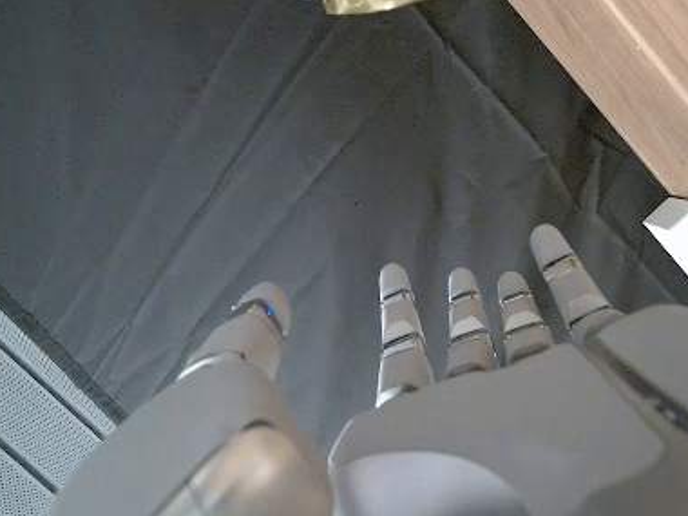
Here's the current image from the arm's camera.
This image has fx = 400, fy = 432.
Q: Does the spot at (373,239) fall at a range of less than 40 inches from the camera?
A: Yes
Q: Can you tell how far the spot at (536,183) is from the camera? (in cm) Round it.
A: About 51 centimeters
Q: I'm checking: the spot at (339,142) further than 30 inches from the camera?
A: No
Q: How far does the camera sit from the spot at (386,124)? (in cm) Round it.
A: About 55 centimeters
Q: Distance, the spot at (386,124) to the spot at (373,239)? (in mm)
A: About 145 millimeters
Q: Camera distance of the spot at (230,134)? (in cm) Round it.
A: About 59 centimeters
